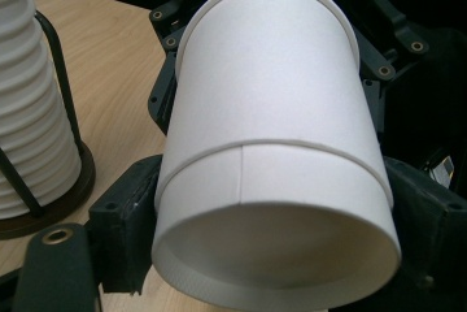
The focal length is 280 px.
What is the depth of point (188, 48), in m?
0.095
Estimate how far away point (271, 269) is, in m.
0.080
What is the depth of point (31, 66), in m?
0.155
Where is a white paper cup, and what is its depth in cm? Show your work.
Location: (276, 241)
Opposite edges: (164, 156), (380, 156)
Apparent size = 380 − 164 = 216 px
Actual size ≈ 5.4 cm
Distance from the camera = focal length × actual size ÷ apparent size = 280 × 5.4 ÷ 216 = 7.0 cm
